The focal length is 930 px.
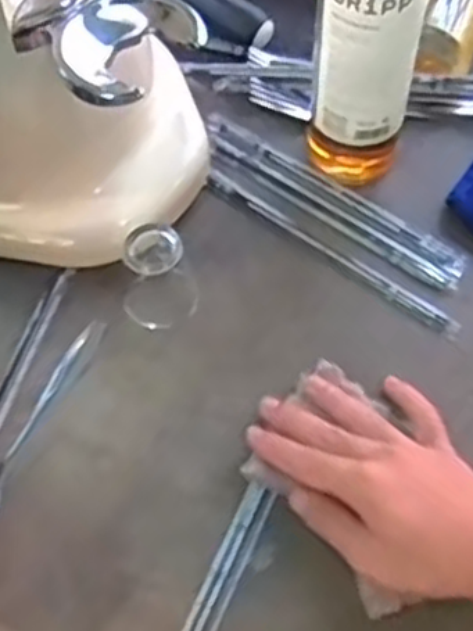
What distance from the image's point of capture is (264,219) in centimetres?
64.2

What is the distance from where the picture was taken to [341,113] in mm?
584

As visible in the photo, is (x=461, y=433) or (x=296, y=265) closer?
(x=461, y=433)

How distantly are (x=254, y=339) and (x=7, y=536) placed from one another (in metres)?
0.184

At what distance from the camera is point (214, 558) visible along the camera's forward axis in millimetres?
538

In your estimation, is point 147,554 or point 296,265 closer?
point 147,554

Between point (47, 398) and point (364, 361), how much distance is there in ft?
0.642

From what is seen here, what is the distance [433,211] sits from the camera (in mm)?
637

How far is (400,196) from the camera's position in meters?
0.643

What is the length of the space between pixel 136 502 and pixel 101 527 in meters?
0.023

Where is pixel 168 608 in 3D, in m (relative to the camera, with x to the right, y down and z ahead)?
(-0.036, 0.157, 0.528)

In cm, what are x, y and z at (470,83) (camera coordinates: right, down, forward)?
(17.3, -17.1, 66.1)

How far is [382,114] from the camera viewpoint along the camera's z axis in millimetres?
586

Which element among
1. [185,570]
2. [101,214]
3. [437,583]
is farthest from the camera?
[101,214]

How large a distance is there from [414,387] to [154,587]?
188 mm

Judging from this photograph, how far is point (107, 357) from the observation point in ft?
1.947

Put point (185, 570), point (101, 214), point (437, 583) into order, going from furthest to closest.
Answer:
point (101, 214) > point (185, 570) > point (437, 583)

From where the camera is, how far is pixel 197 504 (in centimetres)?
55.4

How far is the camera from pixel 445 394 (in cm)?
57.6

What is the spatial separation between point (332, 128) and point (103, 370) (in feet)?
0.699

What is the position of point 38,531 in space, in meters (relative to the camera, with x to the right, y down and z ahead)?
(-0.110, 0.119, 0.547)

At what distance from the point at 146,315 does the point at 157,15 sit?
0.679 feet

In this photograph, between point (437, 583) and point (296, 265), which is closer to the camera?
point (437, 583)
